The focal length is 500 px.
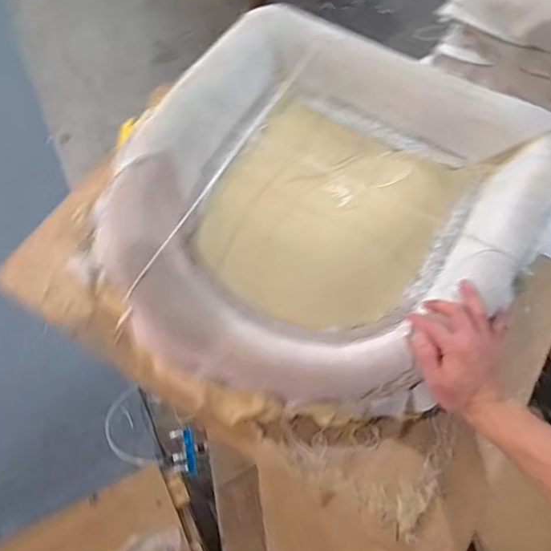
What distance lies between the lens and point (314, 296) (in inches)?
27.15

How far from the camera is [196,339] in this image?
595 mm

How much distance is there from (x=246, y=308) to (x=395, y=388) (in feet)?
0.741

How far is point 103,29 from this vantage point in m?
2.115

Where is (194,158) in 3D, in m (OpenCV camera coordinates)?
(-0.127, -0.183, 0.781)

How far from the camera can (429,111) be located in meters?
0.822

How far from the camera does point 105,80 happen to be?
210.4 cm

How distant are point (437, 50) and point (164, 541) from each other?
1464mm

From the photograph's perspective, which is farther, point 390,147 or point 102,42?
point 102,42

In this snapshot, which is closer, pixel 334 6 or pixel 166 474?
pixel 166 474

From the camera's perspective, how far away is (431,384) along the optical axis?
1.905 feet

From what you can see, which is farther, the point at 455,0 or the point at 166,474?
the point at 166,474

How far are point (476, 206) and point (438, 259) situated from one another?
113 millimetres

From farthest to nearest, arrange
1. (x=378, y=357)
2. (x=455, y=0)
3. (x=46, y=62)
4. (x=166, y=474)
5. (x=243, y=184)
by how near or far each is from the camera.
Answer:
(x=46, y=62), (x=166, y=474), (x=455, y=0), (x=243, y=184), (x=378, y=357)

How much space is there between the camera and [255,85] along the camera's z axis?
0.852m

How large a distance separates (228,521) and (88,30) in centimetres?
195.2

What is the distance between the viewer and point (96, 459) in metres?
1.567

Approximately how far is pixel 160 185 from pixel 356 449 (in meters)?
0.442

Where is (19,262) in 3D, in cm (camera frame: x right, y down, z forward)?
(-37.7, -1.9, 74.5)

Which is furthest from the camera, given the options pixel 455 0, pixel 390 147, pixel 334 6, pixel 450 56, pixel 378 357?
pixel 334 6

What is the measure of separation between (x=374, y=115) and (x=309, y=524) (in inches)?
38.85

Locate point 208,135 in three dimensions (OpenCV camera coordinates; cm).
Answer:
(-10.9, -22.6, 80.8)

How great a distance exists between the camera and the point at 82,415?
1634 mm
